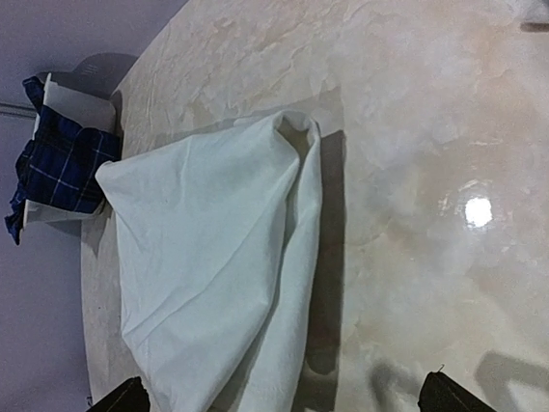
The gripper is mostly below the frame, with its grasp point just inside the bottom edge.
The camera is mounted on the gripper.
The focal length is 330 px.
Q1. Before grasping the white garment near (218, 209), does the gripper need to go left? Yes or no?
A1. Yes.

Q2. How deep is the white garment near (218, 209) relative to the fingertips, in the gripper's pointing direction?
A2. 14.8 cm.

